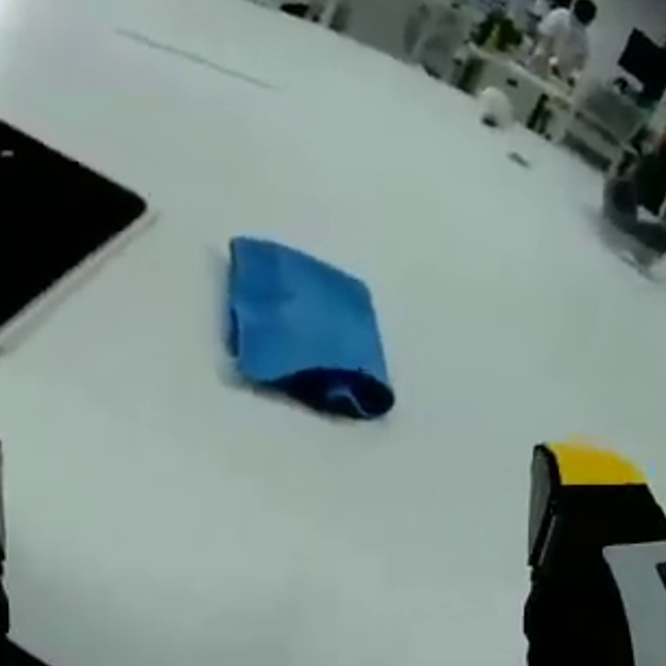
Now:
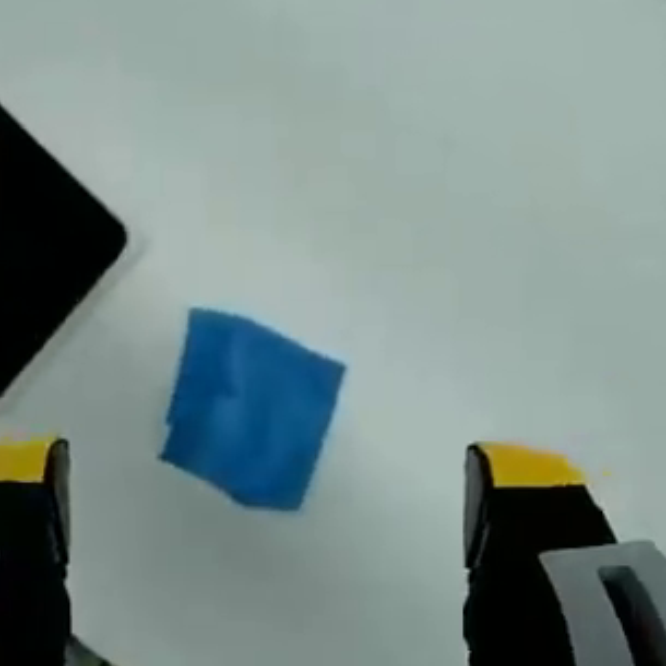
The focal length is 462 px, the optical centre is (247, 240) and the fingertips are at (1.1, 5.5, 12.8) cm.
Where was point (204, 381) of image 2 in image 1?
[259, 288]
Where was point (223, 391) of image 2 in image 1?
[281, 295]
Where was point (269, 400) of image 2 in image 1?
[323, 305]
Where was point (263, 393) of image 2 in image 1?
[316, 299]
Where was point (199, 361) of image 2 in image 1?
[250, 275]
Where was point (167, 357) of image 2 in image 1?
[207, 284]
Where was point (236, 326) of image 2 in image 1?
[277, 249]
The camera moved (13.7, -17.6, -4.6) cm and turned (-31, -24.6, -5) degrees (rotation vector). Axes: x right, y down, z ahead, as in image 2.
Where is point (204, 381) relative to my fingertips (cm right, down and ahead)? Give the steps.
Same point in image 1: (259, 288)
Lens distortion: small
Corrected for the turn = (259, 288) rotated by (31, 24.6, 5) degrees = (499, 21)
Disparity in y = 21 - 381 = -360 px
Pixels from centre = 21 - 240 = -219 px
Depth = (focal length * move down - pixels from centre * move ahead) / disparity = (462 * (-17.6) - (-219) * (-4.6)) / (-360) = (-8131.2 - 1007.4) / (-360) = -9138.6 / (-360) = 25.4 cm
Right of the camera ≈ -2.5 cm
Down from the camera ≈ 8.0 cm
Offset = (right, down, depth) - fingertips = (-2.5, 8.0, 25.4) - (1.1, 5.5, 12.8) = (-3.6, 2.5, 12.6) cm
Between the fingers? no
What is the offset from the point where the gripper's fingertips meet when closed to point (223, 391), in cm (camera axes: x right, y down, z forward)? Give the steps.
Same point in image 1: (281, 295)
Lens distortion: small
Corrected for the turn = (281, 295) rotated by (31, 24.6, 5) degrees = (527, 31)
Disparity in y = 31 - 391 = -360 px
Pixels from centre = 31 - 240 = -209 px
Depth = (focal length * move down - pixels from centre * move ahead) / disparity = (462 * (-17.6) - (-209) * (-4.6)) / (-360) = (-8131.2 - 961.4) / (-360) = -9092.6 / (-360) = 25.3 cm
Right of the camera ≈ -1.4 cm
Down from the camera ≈ 8.6 cm
Offset = (right, down, depth) - fingertips = (-1.4, 8.6, 25.3) - (1.1, 5.5, 12.8) = (-2.5, 3.1, 12.5) cm
Between the fingers? no
